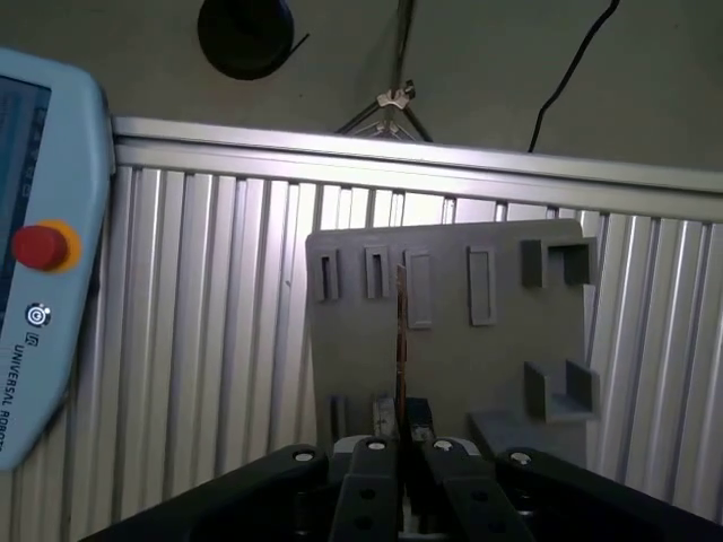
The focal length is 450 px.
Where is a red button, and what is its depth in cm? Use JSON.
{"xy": [38, 245], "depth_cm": 28.7}
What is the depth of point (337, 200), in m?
0.34
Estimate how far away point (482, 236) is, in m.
0.33
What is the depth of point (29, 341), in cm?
30.9
